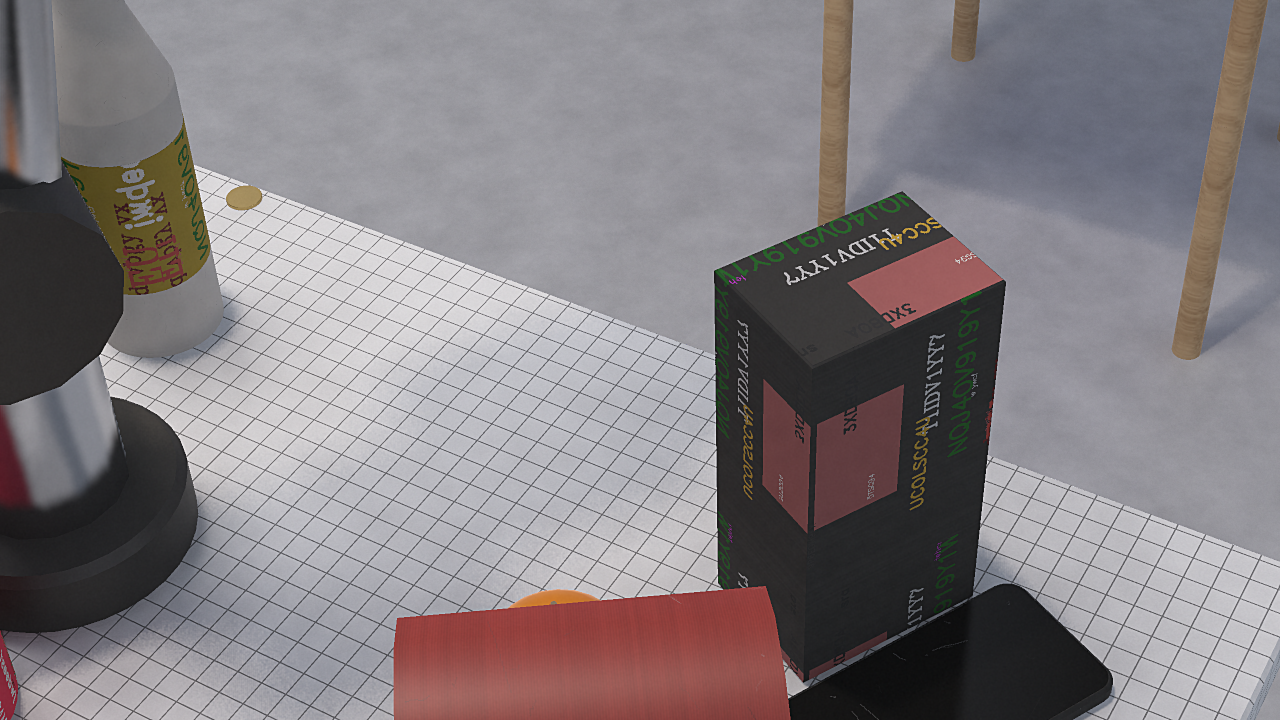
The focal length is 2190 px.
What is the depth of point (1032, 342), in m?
2.162
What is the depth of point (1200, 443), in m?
2.051
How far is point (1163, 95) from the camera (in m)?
2.456
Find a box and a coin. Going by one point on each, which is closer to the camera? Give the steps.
Box: at (854, 426), depth: about 80.5 cm
Coin: at (244, 197), depth: about 113.5 cm
Compare the depths: 80.5 < 113.5
Closer to the camera: box
